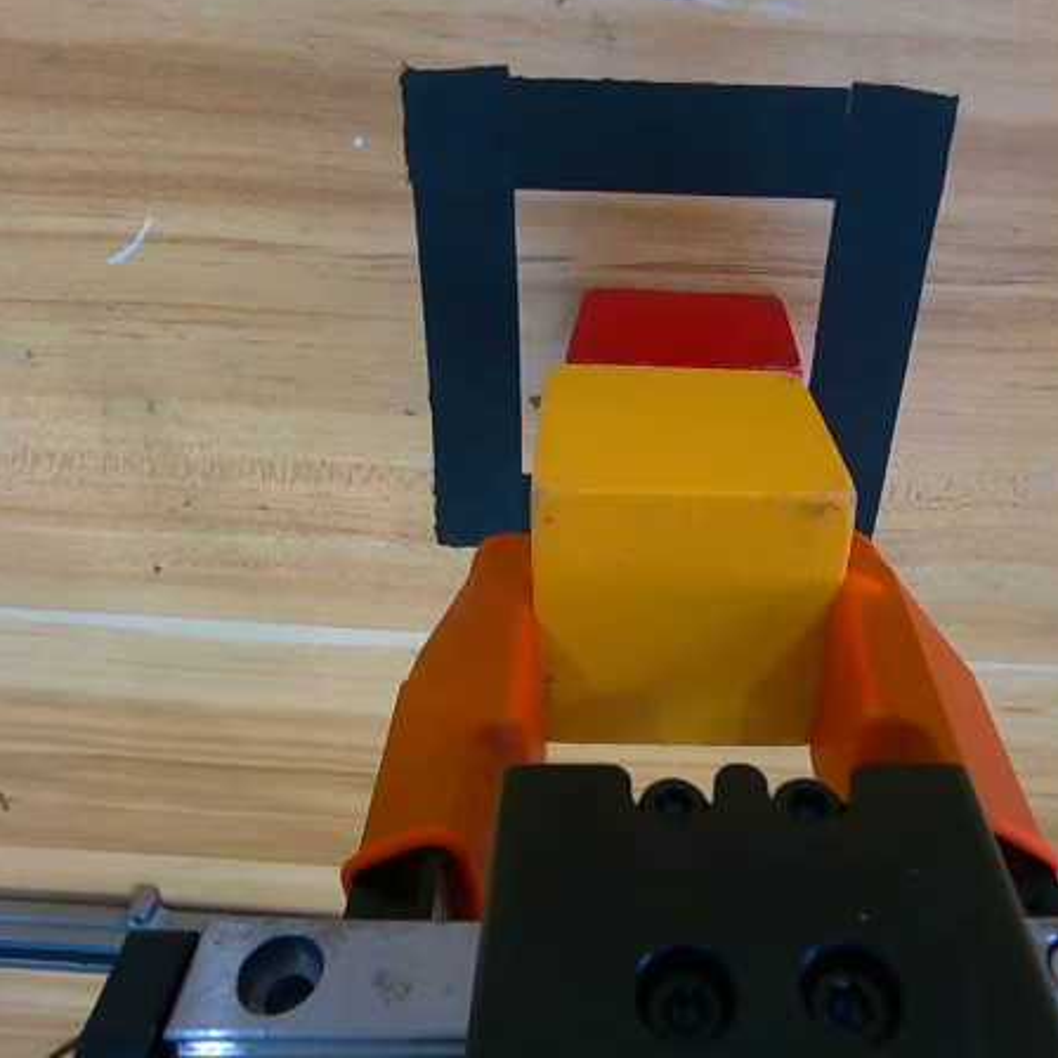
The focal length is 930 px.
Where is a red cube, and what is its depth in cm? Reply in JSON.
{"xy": [683, 334], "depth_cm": 17.1}
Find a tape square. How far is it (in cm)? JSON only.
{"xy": [459, 305], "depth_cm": 19.2}
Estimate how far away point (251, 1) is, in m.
0.165
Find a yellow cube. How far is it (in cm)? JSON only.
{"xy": [688, 539], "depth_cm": 11.7}
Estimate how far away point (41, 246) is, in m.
0.189
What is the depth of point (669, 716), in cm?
13.1
